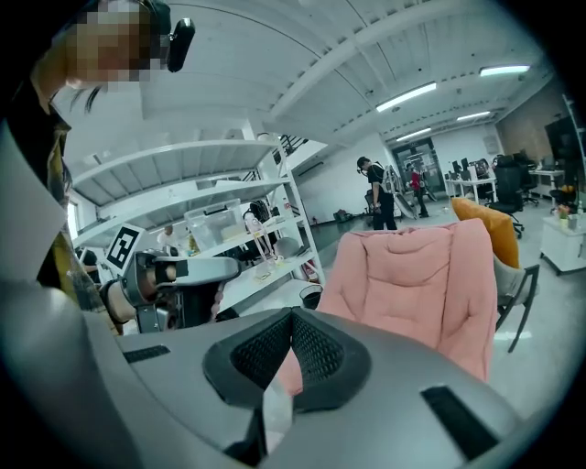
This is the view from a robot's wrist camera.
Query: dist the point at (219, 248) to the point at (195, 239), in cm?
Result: 19.1
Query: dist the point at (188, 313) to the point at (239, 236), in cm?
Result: 93.7
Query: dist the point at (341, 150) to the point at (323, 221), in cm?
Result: 269.7
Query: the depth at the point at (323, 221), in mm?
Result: 5443
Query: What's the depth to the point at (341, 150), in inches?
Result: 159.8
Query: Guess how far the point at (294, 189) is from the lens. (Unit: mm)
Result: 1389
